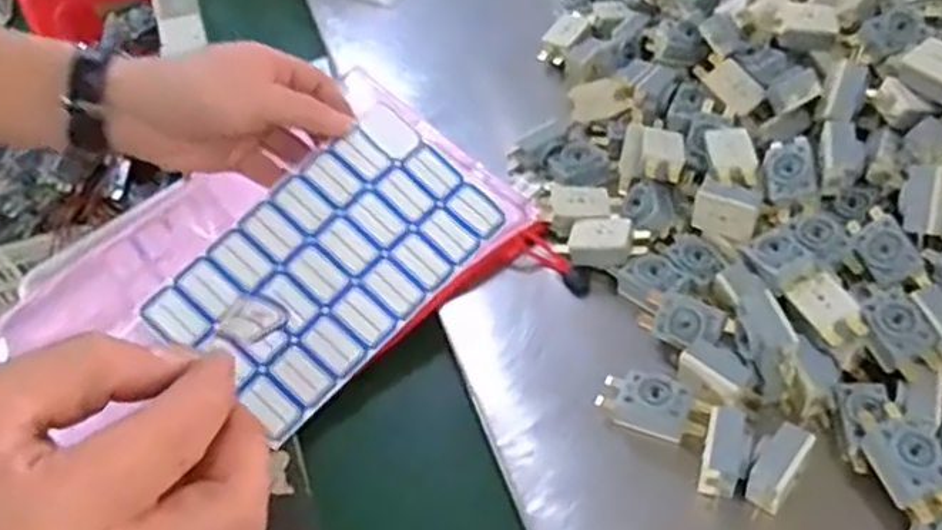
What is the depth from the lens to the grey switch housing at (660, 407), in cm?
45.1
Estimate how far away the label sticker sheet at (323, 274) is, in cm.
52.6
